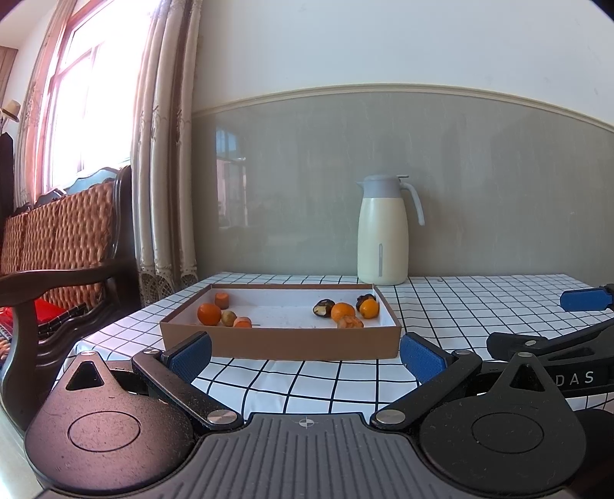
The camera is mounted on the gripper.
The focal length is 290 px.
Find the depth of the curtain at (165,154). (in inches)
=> Roughly 30 inches.
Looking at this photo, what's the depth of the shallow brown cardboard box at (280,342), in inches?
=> Roughly 14 inches.
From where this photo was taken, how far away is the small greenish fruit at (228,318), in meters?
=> Roughly 0.46 meters.
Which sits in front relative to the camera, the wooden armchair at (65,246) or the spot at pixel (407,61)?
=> The spot at pixel (407,61).
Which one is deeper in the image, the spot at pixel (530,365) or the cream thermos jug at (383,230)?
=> The cream thermos jug at (383,230).
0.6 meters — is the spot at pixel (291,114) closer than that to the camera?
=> No.
